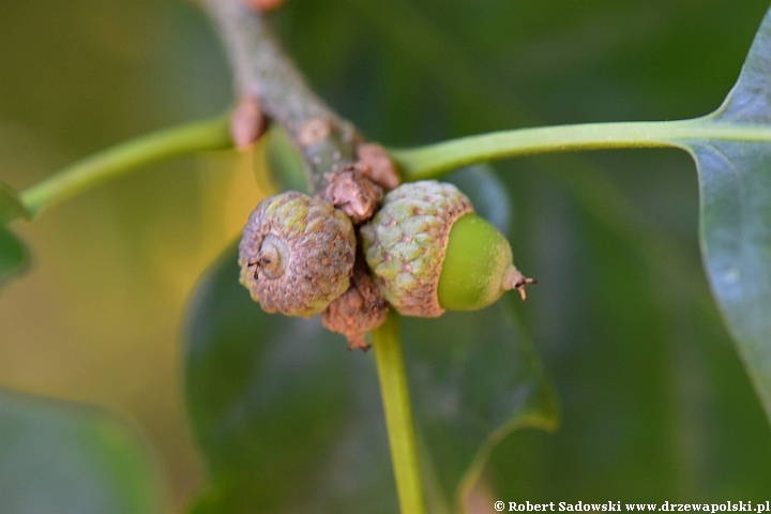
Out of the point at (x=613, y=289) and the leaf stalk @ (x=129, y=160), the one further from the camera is the point at (x=613, y=289).
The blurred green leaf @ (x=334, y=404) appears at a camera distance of 0.141 meters.
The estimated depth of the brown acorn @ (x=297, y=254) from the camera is 0.096 meters.
